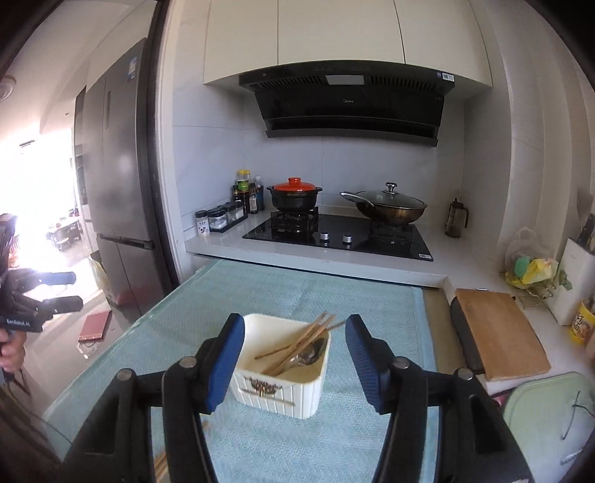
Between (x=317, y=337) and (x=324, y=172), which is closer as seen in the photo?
(x=317, y=337)

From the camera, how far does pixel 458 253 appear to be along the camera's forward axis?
0.771 meters

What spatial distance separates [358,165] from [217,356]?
1214mm

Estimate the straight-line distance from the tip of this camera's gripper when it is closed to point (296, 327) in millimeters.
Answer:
280

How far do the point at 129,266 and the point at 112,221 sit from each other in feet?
0.983

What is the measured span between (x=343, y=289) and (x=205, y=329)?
41.6 cm

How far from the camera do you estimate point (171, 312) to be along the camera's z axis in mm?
591

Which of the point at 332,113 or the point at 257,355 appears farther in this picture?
the point at 332,113

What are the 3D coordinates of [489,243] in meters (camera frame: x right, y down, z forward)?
(0.766, -0.055, 0.649)

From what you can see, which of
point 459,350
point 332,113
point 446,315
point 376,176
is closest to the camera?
point 459,350

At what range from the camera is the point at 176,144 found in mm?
763

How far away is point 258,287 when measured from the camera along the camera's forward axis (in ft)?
2.346

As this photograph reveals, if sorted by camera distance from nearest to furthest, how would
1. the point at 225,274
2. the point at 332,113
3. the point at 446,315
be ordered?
1. the point at 446,315
2. the point at 225,274
3. the point at 332,113

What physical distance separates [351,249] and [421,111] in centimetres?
72.4

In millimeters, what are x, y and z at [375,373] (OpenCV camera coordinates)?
(30, 42, 71)

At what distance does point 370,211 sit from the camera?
84.0 centimetres

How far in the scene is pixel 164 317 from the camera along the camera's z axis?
0.569 metres

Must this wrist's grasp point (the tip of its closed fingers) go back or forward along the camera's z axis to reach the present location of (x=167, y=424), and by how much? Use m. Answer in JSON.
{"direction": "back", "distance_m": 0.083}

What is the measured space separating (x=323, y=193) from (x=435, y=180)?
63.7cm

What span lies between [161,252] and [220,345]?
1011 millimetres

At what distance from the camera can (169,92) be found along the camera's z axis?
62.7 cm

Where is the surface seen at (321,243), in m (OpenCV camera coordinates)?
(0.107, -0.053, 0.868)

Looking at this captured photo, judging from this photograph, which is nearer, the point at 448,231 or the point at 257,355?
the point at 257,355

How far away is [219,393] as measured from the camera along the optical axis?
0.239 feet

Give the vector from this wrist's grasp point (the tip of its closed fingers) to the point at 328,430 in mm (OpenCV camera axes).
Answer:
(59, 260, 177)

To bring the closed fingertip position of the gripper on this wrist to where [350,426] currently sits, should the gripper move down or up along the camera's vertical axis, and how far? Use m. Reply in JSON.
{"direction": "down", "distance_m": 0.259}

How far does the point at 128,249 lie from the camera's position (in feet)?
3.443
